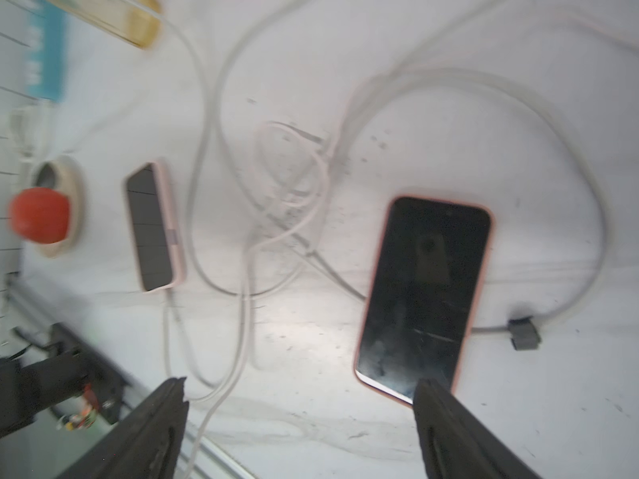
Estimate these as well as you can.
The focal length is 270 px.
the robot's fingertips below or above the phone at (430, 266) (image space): Below.
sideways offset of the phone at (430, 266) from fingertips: Right 99 millimetres.
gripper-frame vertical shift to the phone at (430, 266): Down 23 millimetres.
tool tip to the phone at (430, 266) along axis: 116 millimetres.
